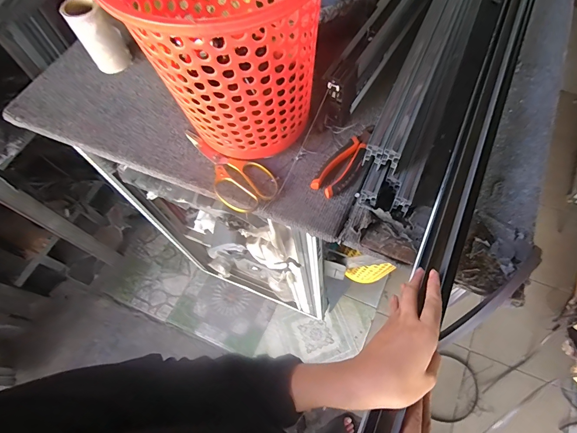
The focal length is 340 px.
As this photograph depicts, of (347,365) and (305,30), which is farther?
(305,30)

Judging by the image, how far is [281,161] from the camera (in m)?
0.546

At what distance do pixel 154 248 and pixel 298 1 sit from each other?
4.695 feet

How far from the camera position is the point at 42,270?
146.3cm

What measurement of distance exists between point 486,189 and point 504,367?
111.1 cm

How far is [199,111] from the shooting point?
17.97 inches

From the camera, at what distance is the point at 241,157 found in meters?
0.541

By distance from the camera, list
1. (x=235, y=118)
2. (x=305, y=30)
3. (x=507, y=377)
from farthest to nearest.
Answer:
(x=507, y=377) → (x=235, y=118) → (x=305, y=30)

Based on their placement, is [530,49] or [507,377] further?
[507,377]

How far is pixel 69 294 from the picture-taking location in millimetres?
1484

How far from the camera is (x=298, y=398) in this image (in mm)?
312

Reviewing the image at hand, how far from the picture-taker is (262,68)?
0.385 meters

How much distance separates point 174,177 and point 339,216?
0.260 m

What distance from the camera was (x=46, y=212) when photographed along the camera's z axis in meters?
1.177

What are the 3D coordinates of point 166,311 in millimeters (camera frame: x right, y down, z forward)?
(-497, 399, 1463)

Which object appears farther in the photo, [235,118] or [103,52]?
[103,52]

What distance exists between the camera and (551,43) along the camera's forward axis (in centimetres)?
62.8

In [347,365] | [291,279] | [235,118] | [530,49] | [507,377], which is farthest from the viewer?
[507,377]

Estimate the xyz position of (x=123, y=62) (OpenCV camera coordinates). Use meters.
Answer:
(-0.290, -0.272, 0.662)

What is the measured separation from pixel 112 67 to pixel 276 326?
1069mm

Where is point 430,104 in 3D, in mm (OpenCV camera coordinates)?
(223, -172, 519)

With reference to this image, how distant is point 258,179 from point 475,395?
128.0cm

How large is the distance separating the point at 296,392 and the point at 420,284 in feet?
0.579
